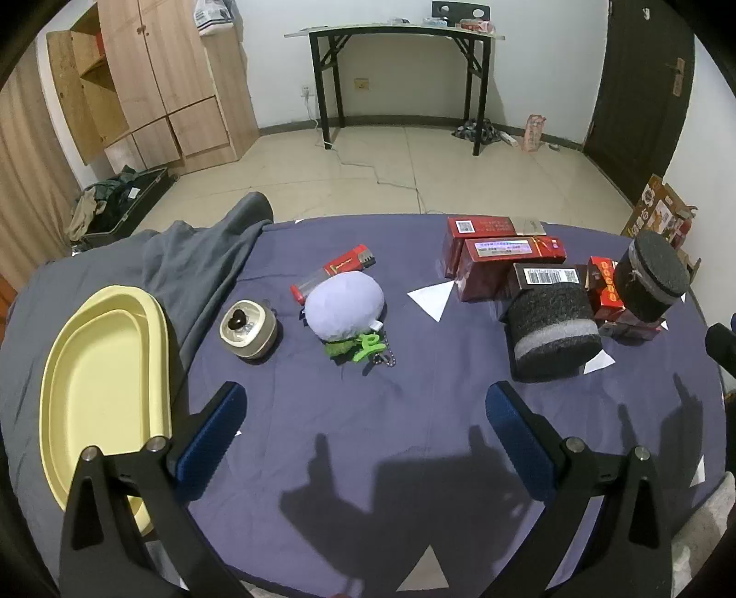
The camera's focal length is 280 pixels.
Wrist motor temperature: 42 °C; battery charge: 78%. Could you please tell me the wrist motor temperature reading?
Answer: 42 °C
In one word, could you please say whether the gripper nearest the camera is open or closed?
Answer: Open
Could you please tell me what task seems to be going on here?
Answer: A robot seems to be getting ready to pick up or sort small items on a cloth-covered table.
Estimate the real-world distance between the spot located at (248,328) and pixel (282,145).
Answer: ~1.714 m.
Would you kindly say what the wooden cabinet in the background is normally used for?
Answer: Storing clothes or other belongings
